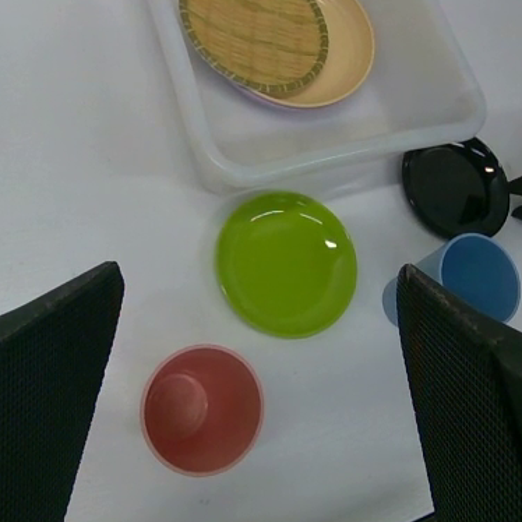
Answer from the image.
Which way should I push the red cup at (x=201, y=401) to get it closer to the blue cup at (x=471, y=264): right or left, from the camera's view? -> right
Exchanging the red cup at (x=201, y=401) with the blue cup at (x=471, y=264), does the blue cup at (x=471, y=264) travel toward the image's right or left side? -> left
If a loop walks image rows from top to bottom, which of the red cup at (x=201, y=401) or the blue cup at (x=471, y=264) does it hit last? -> the red cup
